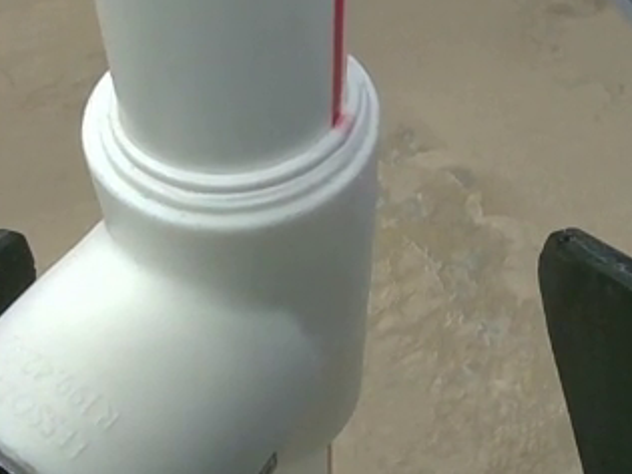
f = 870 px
Which is the closer of the two, the spot at x=153, y=458 or the spot at x=514, y=398?
Options: the spot at x=514, y=398 | the spot at x=153, y=458
=> the spot at x=153, y=458
Work out how far the spot at x=582, y=95 is from the spot at x=179, y=296.
Options: 7 cm | 30 cm | 15 cm
=> 30 cm
I'd like to know how much farther the spot at x=460, y=416 is than the spot at x=179, y=296 from where the camera is.
Options: 35 cm | 9 cm | 18 cm
=> 18 cm
Give me the depth of the spot at x=582, y=95.
Options: 18 cm | 36 cm
=> 36 cm
Please report the distance between the lens and the spot at x=159, y=370.
Options: 4 cm | 20 cm | 43 cm | 9 cm
=> 9 cm
